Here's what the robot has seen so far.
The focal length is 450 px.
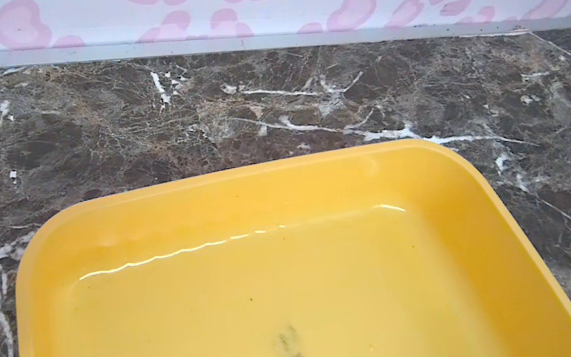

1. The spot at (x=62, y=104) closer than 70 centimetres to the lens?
yes
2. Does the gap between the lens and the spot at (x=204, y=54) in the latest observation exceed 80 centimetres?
no
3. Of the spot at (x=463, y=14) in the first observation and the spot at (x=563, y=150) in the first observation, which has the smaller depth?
the spot at (x=563, y=150) in the first observation
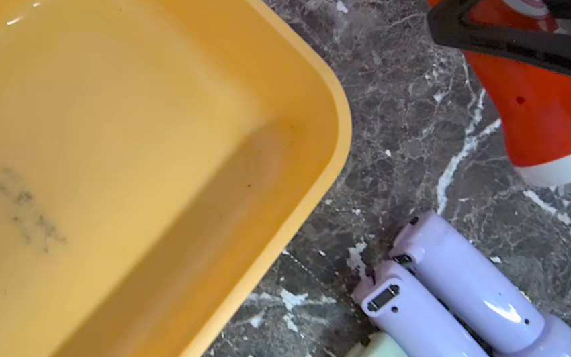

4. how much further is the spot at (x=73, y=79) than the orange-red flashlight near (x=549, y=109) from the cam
7.3 centimetres
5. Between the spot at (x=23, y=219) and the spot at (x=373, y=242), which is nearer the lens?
the spot at (x=23, y=219)
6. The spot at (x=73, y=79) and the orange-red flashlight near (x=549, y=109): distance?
26.0 centimetres
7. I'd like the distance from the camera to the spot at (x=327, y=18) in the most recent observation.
37.8 centimetres
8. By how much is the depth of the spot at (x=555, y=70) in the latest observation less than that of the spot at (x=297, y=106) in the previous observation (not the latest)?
28.4 centimetres
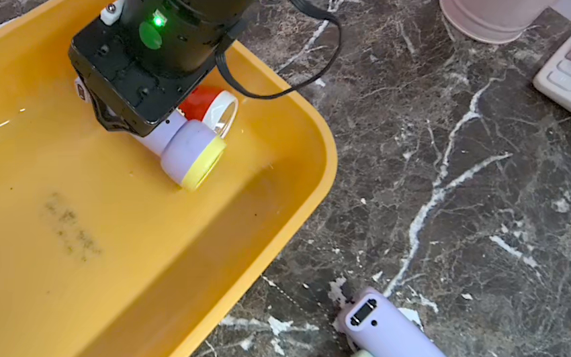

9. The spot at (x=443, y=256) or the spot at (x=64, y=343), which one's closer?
the spot at (x=64, y=343)
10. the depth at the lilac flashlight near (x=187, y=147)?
32.6 centimetres
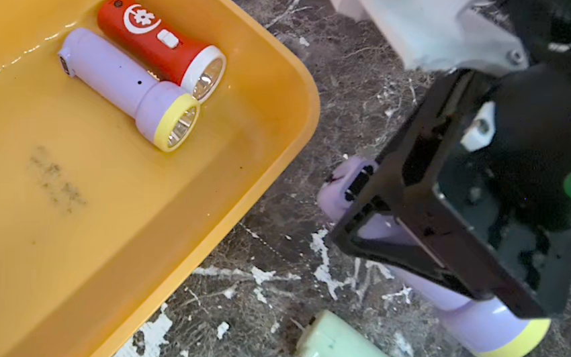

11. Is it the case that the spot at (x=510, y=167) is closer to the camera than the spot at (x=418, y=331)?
yes
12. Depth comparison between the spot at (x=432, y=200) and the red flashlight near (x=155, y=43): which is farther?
the red flashlight near (x=155, y=43)
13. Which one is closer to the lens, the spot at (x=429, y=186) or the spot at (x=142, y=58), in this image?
the spot at (x=429, y=186)
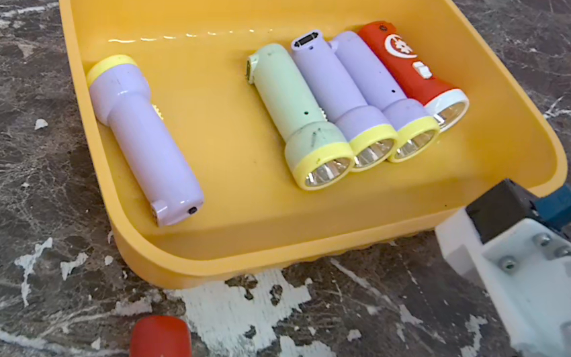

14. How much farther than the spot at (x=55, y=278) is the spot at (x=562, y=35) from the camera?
40.4 centimetres
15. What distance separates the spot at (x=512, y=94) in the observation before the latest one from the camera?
18.5 centimetres
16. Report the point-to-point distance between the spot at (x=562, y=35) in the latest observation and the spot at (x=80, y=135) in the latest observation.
61.3 centimetres
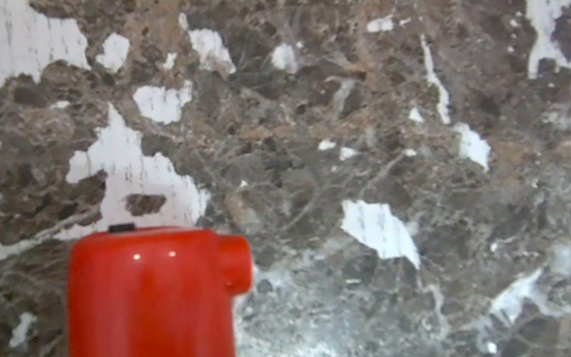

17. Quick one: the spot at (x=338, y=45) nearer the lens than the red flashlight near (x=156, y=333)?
no
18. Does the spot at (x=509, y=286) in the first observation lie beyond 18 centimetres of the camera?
yes
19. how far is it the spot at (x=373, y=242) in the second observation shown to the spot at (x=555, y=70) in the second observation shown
17.0 centimetres
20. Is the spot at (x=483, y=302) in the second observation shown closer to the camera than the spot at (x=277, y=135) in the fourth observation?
yes
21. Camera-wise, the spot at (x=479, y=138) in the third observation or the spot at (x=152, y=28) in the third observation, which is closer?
the spot at (x=152, y=28) in the third observation
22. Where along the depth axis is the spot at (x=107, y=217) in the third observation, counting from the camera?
32.9 centimetres
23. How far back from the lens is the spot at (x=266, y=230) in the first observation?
38.0 centimetres
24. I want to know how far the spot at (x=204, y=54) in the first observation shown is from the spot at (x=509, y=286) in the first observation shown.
32.9 centimetres
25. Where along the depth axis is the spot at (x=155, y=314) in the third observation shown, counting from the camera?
31.1 centimetres
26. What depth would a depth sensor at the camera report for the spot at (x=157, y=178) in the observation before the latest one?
29.4 centimetres
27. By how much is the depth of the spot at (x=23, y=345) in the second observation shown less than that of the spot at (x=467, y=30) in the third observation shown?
29.9 centimetres
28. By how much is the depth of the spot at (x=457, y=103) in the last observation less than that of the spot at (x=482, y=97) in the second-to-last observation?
29.0 centimetres
